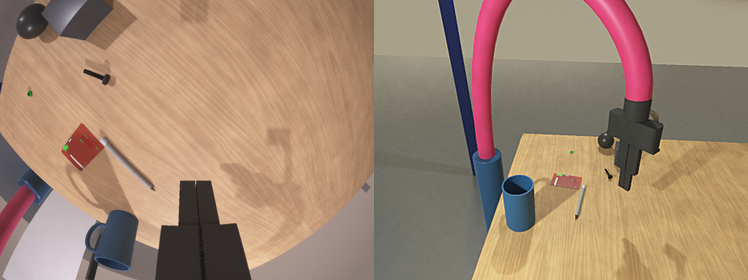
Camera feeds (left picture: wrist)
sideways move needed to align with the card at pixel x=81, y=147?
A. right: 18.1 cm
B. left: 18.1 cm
B
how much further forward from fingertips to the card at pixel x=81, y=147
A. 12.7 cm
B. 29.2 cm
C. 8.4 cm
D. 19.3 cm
C
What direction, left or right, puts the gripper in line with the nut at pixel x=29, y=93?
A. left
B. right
A
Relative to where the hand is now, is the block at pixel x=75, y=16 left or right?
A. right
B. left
B
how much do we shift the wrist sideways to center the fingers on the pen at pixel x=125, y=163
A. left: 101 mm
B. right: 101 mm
A
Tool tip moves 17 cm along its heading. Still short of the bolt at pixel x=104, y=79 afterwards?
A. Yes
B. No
B
